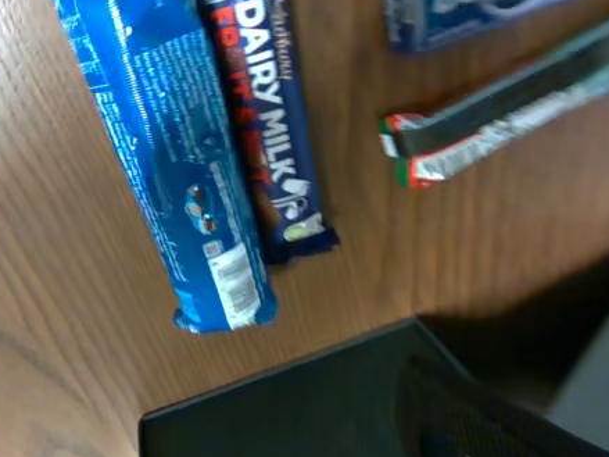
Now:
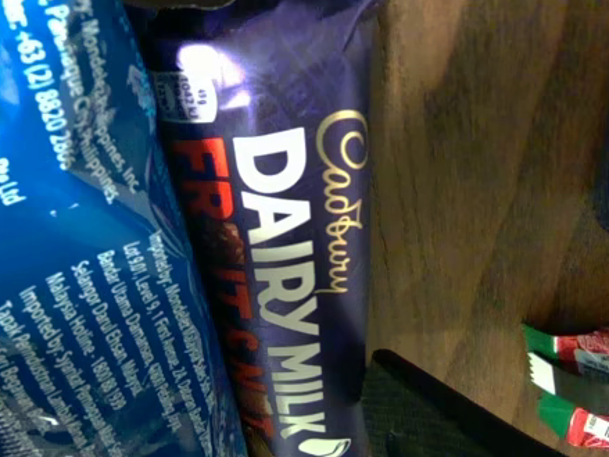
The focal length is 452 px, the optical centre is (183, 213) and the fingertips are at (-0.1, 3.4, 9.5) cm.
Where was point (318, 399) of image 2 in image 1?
[288, 148]
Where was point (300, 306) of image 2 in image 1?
[271, 86]
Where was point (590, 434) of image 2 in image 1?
[417, 178]
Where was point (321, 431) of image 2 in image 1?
[293, 173]
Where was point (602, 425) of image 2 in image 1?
[420, 165]
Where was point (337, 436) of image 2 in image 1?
[303, 178]
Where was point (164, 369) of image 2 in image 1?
[206, 95]
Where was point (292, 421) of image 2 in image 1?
[276, 166]
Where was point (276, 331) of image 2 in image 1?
[261, 103]
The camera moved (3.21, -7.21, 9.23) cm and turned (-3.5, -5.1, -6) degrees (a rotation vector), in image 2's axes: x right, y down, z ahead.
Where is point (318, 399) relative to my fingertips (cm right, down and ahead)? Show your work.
Same point in image 1: (288, 148)
Lens distortion: small
Without the rotation = (288, 148) rotated by (3.5, 5.1, 6) degrees = (341, 131)
Parallax in y = 131 - 399 = -268 px
Pixels from centre = 131 - 213 = -82 px
Depth = (focal length * move down - pixels from centre * move ahead) / parallax = (452 * (-7.21) - (-82) * 9.23) / (-268) = (-3258.92 - (-756.86)) / (-268) = -2502.06 / (-268) = 9.3 cm
Right of the camera = (x - centre x) * depth / focal length = (318 - 183) * 9.3 / 452 = 2.8 cm
Down from the camera = (y - centre y) * depth / focal length = (399 - 213) * 9.3 / 452 = 3.8 cm
Offset = (right, down, depth) - fingertips = (2.8, 3.8, 9.3) - (-0.1, 3.4, 9.5) = (2.9, 0.4, -0.2) cm
Between the fingers? maybe
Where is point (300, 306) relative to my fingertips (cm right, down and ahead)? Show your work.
Same point in image 1: (271, 86)
Lens distortion: small
Without the rotation = (271, 86) rotated by (3.5, 5.1, 6) degrees = (331, 65)
Parallax in y = 65 - 306 = -241 px
Pixels from centre = 65 - 213 = -148 px
Depth = (focal length * move down - pixels from centre * move ahead) / parallax = (452 * (-7.21) - (-148) * 9.23) / (-241) = (-3258.92 - (-1366.04)) / (-241) = -1892.88 / (-241) = 7.9 cm
Right of the camera = (x - centre x) * depth / focal length = (300 - 183) * 7.9 / 452 = 2.0 cm
Down from the camera = (y - centre y) * depth / focal length = (306 - 213) * 7.9 / 452 = 1.6 cm
Offset = (right, down, depth) - fingertips = (2.0, 1.6, 7.9) - (-0.1, 3.4, 9.5) = (2.1, -1.8, -1.6) cm
Between the fingers? no
